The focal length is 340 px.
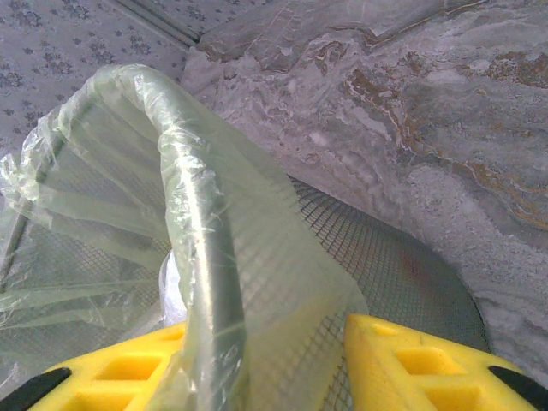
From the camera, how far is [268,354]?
6.7cm

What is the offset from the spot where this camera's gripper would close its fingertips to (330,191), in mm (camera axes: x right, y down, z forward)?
(64, -53, 306)

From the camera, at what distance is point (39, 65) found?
1.996ft

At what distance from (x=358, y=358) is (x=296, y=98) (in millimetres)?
441

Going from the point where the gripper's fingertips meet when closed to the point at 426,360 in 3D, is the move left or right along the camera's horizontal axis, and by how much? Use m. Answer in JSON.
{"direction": "right", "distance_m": 0.032}

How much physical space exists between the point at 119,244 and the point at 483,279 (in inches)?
11.43

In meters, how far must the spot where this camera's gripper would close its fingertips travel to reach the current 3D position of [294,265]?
0.024

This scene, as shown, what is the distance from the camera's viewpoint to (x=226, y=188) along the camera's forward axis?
0.078m

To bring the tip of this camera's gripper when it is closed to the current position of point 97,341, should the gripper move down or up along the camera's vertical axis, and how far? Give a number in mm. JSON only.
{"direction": "down", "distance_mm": 65}

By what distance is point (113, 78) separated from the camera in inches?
5.18

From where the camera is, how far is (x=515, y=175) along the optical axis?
271 mm

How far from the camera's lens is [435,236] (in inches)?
11.97

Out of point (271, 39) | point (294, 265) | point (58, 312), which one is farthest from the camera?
point (271, 39)

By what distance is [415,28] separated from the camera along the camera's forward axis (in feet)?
1.200

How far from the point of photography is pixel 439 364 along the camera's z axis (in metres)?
0.070

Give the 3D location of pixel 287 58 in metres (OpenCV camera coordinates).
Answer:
(0.019, -0.226, 0.510)

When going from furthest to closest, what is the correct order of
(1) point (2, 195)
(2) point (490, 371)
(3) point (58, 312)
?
(3) point (58, 312), (1) point (2, 195), (2) point (490, 371)

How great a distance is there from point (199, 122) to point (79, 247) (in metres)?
0.201

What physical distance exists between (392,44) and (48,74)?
60.9 cm

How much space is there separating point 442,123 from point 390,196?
0.279 ft

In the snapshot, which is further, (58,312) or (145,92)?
(58,312)

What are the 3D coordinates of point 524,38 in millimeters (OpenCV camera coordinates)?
(217, -146, 289)

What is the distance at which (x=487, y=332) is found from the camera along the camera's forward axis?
261mm

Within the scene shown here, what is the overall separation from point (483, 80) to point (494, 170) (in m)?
0.088

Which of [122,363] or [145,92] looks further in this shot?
[145,92]

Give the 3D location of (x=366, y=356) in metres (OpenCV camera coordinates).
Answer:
(0.020, 0.033, 0.073)

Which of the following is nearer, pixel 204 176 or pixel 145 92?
pixel 204 176
